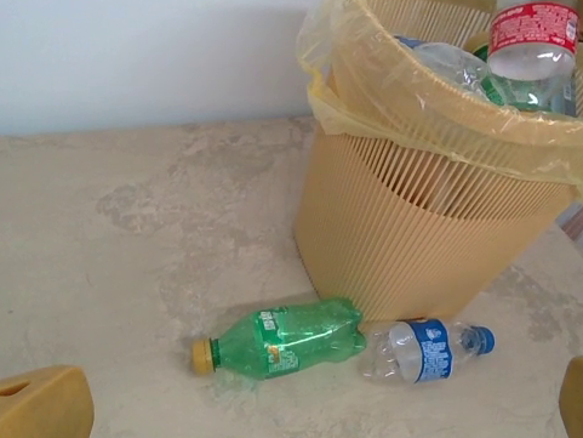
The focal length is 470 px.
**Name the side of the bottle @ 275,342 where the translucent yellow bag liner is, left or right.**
Right.

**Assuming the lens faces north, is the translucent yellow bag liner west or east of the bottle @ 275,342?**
East.

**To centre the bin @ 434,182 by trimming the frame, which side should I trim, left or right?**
Left.

